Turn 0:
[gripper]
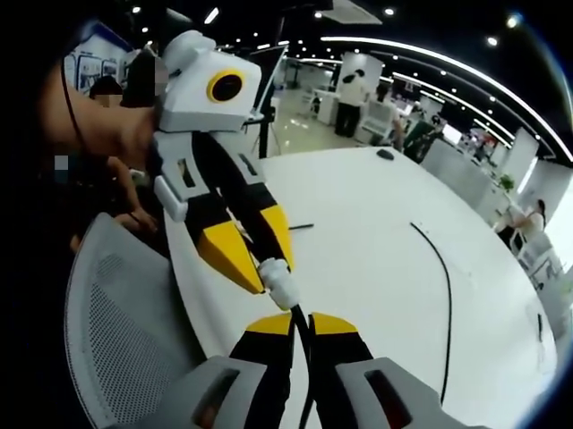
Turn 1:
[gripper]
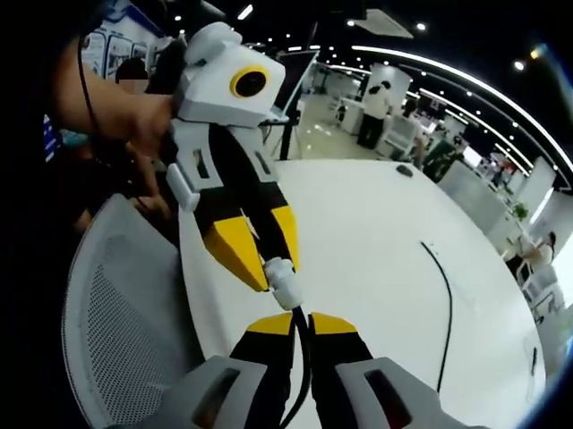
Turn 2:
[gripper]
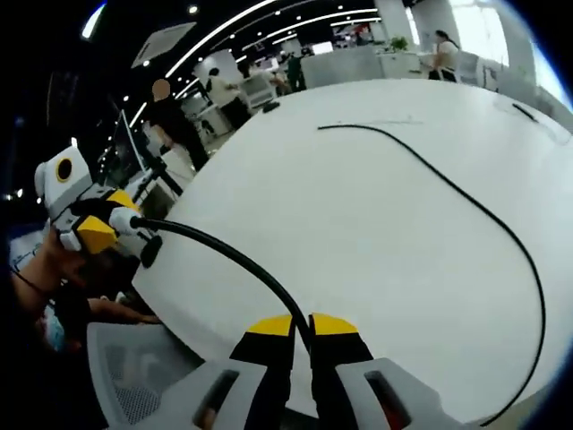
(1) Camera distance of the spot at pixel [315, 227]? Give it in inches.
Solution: approx. 10.8 inches
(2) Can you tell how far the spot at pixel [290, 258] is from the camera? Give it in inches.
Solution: approx. 10.2 inches
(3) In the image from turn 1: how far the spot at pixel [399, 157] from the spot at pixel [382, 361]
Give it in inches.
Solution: approx. 136.0 inches
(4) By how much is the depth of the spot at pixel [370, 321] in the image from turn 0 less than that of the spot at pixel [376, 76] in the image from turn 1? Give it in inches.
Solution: 148.5 inches
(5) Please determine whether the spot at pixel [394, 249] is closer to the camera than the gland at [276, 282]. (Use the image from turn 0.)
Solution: no
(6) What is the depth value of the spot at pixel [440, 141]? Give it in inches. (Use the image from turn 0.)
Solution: approx. 31.8 inches
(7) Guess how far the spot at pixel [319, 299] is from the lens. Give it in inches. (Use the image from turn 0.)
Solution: approx. 11.4 inches
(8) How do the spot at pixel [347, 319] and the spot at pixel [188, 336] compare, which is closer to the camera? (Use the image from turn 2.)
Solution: the spot at pixel [347, 319]
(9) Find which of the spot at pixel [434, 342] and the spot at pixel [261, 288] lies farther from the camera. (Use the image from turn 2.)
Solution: the spot at pixel [261, 288]
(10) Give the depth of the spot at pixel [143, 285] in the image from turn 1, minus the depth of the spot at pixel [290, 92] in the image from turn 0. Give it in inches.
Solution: -174.9 inches
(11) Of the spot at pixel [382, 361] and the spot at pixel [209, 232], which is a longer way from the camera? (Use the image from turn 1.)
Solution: the spot at pixel [209, 232]
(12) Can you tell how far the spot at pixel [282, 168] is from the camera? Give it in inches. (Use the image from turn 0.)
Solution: approx. 22.6 inches
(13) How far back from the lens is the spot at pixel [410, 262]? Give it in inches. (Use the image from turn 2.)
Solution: approx. 7.4 inches
